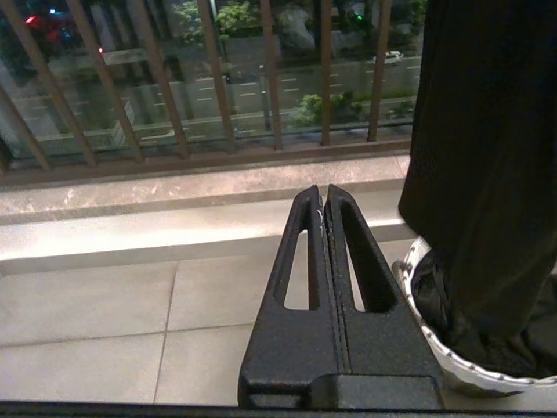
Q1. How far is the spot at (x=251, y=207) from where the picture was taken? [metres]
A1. 1.066

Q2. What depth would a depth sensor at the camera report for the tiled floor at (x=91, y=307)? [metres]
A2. 1.106

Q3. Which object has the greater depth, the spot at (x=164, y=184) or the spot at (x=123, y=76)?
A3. spot at (x=164, y=184)

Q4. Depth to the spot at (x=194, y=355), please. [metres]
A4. 0.984

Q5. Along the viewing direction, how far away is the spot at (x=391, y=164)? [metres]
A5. 1.029

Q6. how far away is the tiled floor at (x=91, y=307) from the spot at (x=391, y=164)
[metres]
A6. 0.947

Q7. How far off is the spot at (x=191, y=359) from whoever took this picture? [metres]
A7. 0.978

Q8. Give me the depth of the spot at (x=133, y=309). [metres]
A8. 1.091

